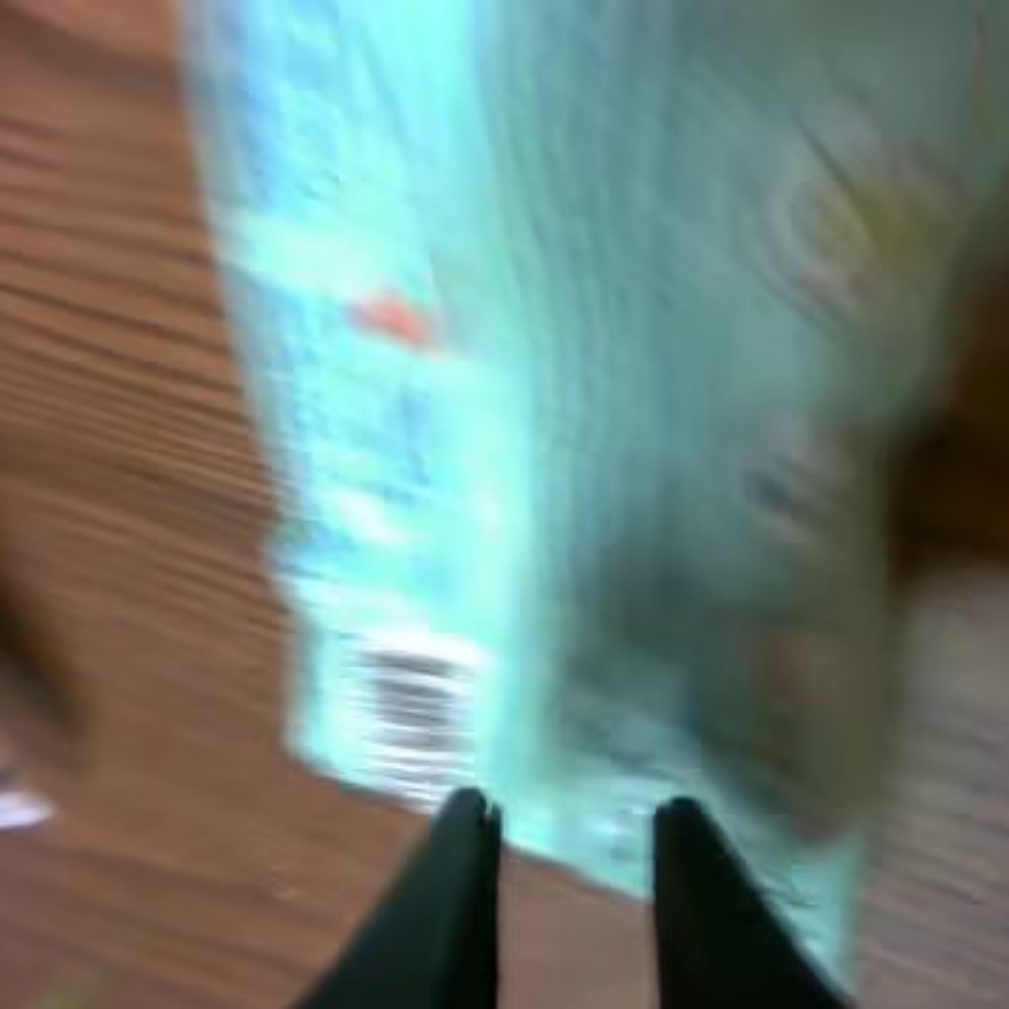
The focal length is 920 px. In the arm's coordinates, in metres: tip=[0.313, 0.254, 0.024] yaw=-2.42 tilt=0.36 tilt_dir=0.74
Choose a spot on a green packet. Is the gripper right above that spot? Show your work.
Green packet: at (606, 224)
Spot straight below the gripper: (683, 681)
Error right in the picture ≈ -0.012 m
Error up in the picture ≈ 0.057 m
Picture right, in the arm's axes = (cos(yaw), sin(yaw)) = (cos(-2.42), sin(-2.42)) = (-0.751, -0.661)
Picture up, in the arm's axes = (-sin(yaw), cos(yaw)) = (0.661, -0.751)
Move = error right × picture right + error up × picture up = -0.012 × (-0.751, -0.661) + 0.057 × (0.661, -0.751) = (0.047, -0.035) m
New position = tip + move = (0.313, 0.254) + (0.047, -0.035) = (0.360, 0.219) m
Length of the move = √(0.047² + (-0.035)²) = 0.059 m
Lined up (within 0.02 m)? 0.059 ≥ 0.02, so no
